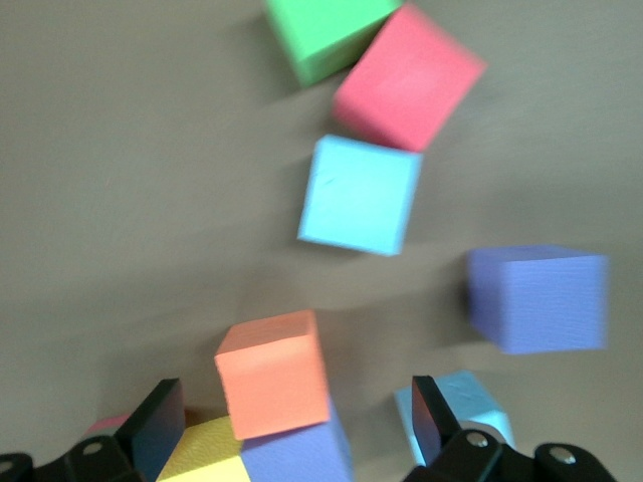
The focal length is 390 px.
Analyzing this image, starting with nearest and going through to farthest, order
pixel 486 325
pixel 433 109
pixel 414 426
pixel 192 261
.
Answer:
pixel 414 426
pixel 433 109
pixel 486 325
pixel 192 261

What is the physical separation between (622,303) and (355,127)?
0.249 meters

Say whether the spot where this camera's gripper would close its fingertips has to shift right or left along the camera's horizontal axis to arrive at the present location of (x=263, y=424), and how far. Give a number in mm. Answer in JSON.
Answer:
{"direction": "left", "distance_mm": 27}

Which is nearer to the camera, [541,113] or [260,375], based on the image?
[260,375]

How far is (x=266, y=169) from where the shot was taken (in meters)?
0.285

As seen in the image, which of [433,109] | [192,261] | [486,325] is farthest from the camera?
[192,261]

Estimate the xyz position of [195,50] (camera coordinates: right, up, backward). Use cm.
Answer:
(-9.2, 13.8, -27.6)

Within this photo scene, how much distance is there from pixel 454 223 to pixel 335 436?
17.3 centimetres

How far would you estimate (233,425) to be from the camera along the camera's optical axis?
24.6 centimetres

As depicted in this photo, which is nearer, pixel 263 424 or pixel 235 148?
pixel 263 424

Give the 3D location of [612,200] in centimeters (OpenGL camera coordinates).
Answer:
(21.8, 3.2, -29.1)

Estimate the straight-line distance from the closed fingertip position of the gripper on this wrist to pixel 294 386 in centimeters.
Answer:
8.5

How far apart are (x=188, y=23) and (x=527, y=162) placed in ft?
0.875

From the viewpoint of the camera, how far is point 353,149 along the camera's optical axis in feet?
0.754

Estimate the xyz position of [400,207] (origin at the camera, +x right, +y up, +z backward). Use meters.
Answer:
(0.046, 0.021, -0.234)

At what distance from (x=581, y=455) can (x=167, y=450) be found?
125 millimetres

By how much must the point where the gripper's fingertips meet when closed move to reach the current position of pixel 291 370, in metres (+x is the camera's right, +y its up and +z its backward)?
(-0.009, -0.020, -0.078)

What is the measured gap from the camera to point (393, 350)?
30.2cm

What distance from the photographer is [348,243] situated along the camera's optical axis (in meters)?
0.236

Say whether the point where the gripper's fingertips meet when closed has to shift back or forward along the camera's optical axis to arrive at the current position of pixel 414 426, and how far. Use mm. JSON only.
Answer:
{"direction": "back", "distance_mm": 18}

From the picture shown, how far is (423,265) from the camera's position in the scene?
295 mm

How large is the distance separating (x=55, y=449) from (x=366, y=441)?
0.252 m

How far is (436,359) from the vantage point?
303 millimetres

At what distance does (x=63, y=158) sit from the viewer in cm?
28.5

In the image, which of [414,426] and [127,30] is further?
[127,30]

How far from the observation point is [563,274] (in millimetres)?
236

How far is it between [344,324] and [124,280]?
0.172 m
